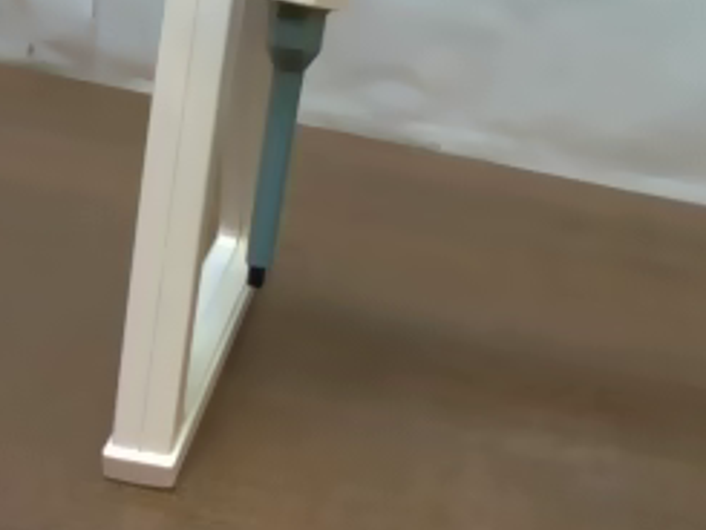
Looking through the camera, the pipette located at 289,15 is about 26.3 cm away.
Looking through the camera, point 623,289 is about 50.0 cm away.
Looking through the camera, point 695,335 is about 47.0 cm away.
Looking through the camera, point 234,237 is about 45.5 cm away.
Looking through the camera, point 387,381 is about 40.4 cm away.
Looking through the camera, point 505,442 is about 38.1 cm away.
